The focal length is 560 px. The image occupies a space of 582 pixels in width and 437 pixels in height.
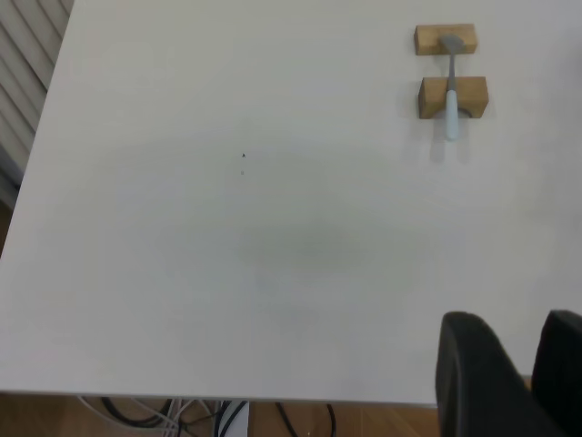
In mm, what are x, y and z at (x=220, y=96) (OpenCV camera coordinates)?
(-80, -135, 583)

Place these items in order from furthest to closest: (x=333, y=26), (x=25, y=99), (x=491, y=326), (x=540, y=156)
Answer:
(x=25, y=99) > (x=333, y=26) > (x=540, y=156) > (x=491, y=326)

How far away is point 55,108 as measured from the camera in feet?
1.91

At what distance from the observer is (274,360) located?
1.512ft

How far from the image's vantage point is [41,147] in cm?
56.1

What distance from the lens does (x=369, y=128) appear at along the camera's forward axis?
22.00 inches

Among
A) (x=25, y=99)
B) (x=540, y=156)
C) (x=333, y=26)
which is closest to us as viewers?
(x=540, y=156)

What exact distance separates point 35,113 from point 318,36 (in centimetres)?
44.6

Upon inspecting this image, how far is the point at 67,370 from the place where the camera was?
0.46m

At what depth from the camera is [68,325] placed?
480 millimetres

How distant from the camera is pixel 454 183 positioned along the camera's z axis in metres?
0.53

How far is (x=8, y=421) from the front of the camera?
1123mm

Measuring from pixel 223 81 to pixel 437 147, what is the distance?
0.764ft

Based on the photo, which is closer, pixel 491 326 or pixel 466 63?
pixel 491 326

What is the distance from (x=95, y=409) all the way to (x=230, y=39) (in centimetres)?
83.4

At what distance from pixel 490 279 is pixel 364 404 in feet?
0.51

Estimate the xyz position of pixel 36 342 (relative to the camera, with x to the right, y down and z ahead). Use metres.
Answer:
(-0.219, 0.099, 0.474)

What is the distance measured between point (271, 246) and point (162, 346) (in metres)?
0.13

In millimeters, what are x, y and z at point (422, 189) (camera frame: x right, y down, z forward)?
(118, -33, 526)

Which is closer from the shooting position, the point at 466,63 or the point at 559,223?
the point at 559,223

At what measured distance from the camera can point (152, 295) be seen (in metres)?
0.49

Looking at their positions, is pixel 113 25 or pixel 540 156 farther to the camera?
pixel 113 25

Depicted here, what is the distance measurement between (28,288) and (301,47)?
0.36 metres
